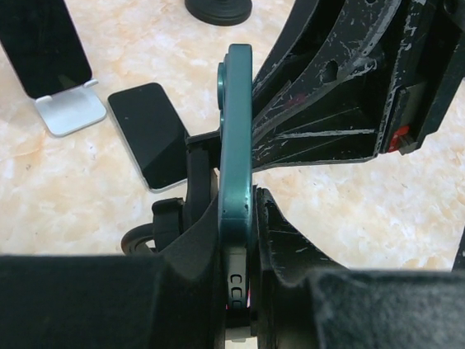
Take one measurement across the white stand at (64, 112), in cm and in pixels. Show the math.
Real size ≈ 6.7 cm
Opposite edges: (43, 120), (99, 100)
Apparent size = √((99 - 43)² + (120 - 100)²) = 59 px
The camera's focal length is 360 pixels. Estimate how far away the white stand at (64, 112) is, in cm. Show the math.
Distance from the camera = focal length × real size / apparent size = 360 × 6.7 / 59 = 40.9 cm
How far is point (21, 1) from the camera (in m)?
0.338
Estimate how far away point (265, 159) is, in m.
0.184
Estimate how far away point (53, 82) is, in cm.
37.5
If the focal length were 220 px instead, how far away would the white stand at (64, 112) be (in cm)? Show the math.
Distance from the camera = focal length × real size / apparent size = 220 × 6.7 / 59 = 25.0 cm
